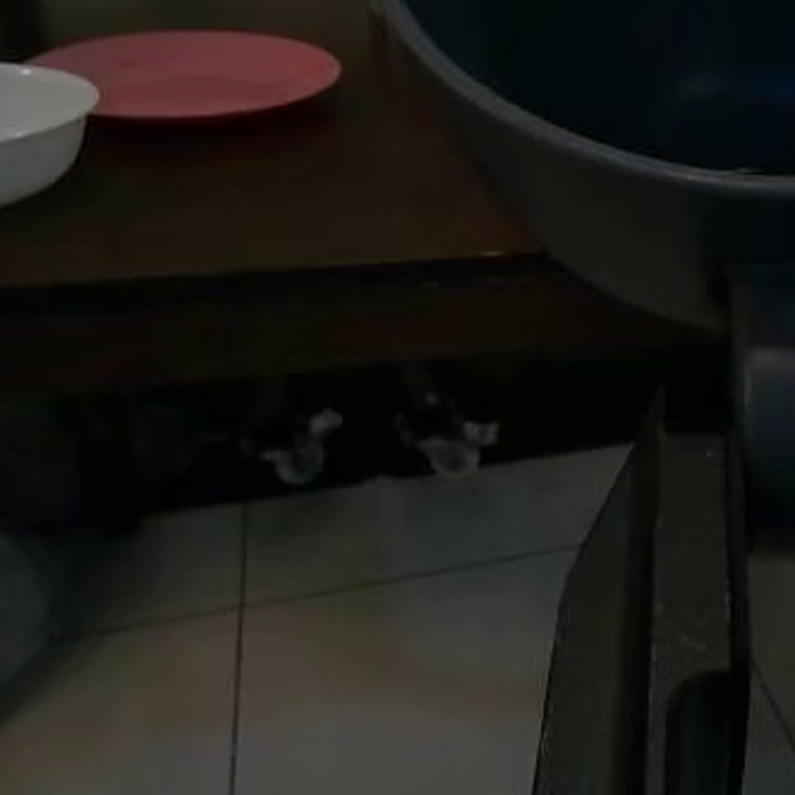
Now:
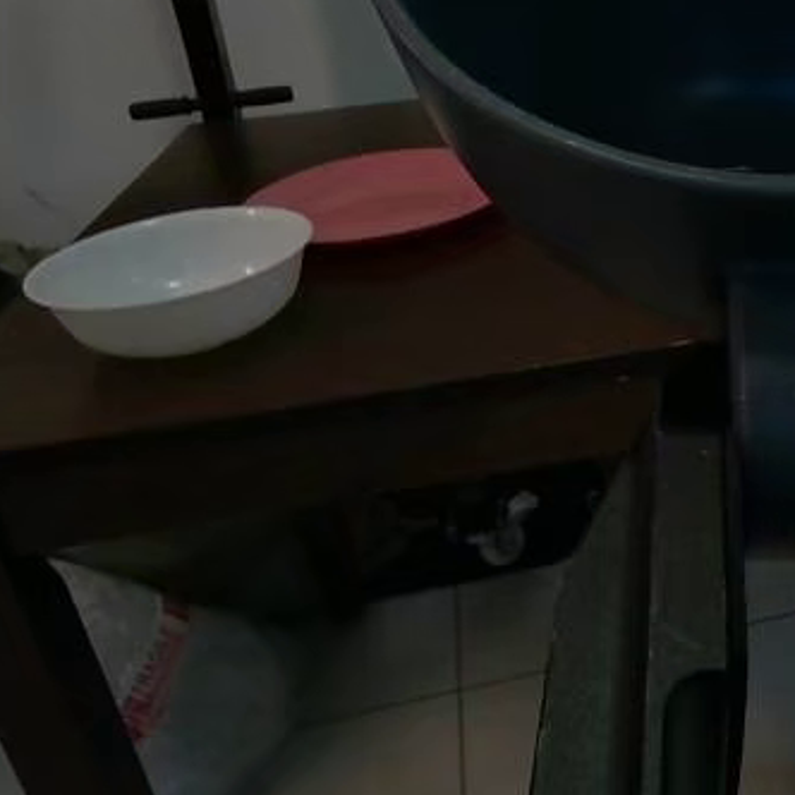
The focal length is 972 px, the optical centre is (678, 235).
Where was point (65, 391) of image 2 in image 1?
out of view
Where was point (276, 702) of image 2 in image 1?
[30, 615]
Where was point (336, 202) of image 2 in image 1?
[135, 76]
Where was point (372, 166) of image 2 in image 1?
[181, 45]
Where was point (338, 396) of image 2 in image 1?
[115, 277]
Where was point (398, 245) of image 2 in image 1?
[202, 129]
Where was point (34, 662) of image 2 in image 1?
out of view
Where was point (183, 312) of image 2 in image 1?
out of view
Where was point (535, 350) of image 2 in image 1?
[341, 249]
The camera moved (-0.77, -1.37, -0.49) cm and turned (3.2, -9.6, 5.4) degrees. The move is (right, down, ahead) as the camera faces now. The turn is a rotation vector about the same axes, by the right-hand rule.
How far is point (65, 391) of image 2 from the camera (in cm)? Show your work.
Match in image 1: out of view, so can't triangulate
Estimated depth: about 50.3 cm
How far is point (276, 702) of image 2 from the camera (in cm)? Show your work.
Match in image 1: (30, 615)
Lens distortion: too large to triangulate
Estimated depth: about 106.8 cm
